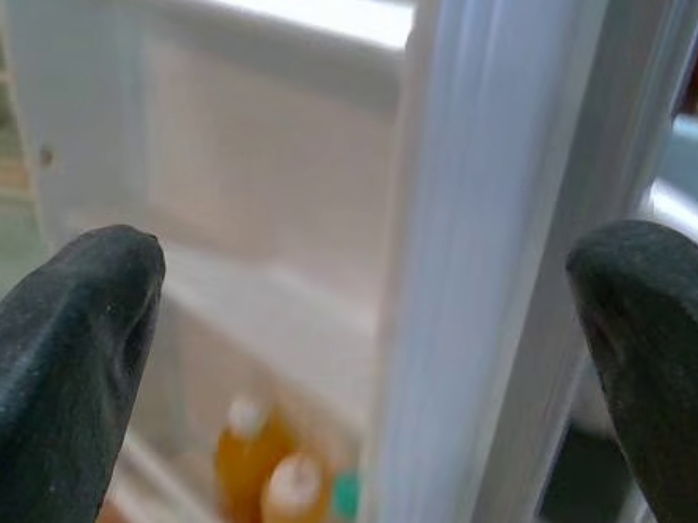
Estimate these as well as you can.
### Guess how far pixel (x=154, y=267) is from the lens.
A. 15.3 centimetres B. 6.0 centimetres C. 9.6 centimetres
C. 9.6 centimetres

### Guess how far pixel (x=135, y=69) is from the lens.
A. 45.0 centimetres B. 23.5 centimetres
A. 45.0 centimetres

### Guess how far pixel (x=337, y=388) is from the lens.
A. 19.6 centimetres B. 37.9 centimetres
B. 37.9 centimetres

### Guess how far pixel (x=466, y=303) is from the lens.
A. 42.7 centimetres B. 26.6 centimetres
B. 26.6 centimetres

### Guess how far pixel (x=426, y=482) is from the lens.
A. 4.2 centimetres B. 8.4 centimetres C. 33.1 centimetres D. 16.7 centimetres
C. 33.1 centimetres

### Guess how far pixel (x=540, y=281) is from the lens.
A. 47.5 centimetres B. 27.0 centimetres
B. 27.0 centimetres

